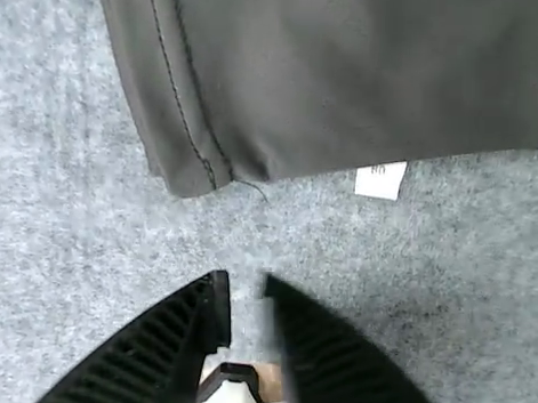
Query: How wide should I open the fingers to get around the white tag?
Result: 1.6 cm
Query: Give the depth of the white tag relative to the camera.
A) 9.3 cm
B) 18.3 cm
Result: B) 18.3 cm
